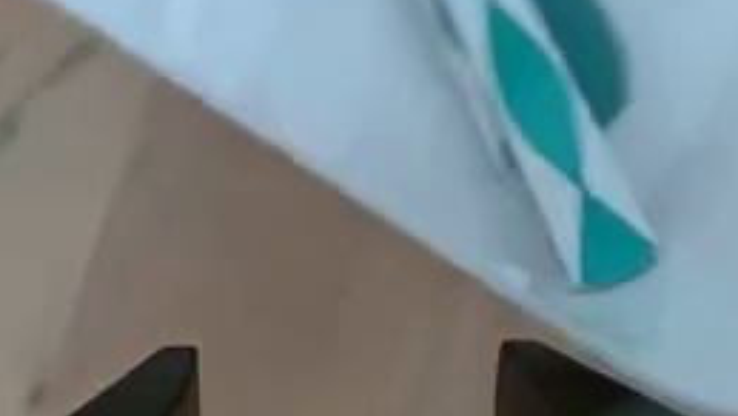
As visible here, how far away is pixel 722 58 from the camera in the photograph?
181 millimetres

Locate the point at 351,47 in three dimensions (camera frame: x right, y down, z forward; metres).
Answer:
(-0.004, -0.029, 0.167)

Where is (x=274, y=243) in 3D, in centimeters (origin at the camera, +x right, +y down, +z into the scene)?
(-1.8, 0.7, 16.9)

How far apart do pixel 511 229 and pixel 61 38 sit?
0.090m

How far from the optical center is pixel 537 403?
0.095m

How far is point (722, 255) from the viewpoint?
0.179m

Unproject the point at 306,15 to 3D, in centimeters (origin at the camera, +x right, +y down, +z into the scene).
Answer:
(-1.2, -3.5, 16.6)

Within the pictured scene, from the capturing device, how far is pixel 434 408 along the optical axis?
0.171 metres

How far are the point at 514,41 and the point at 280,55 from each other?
41 millimetres

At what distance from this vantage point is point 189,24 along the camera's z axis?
0.537 ft

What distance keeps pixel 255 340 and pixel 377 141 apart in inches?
1.67

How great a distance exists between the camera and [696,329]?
178mm

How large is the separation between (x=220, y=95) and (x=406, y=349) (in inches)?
2.24

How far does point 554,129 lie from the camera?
0.527 ft

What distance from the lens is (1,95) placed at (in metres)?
0.164

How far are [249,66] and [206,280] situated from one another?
39mm

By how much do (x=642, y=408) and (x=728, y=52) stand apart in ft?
0.368

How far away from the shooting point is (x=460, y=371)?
17.2cm
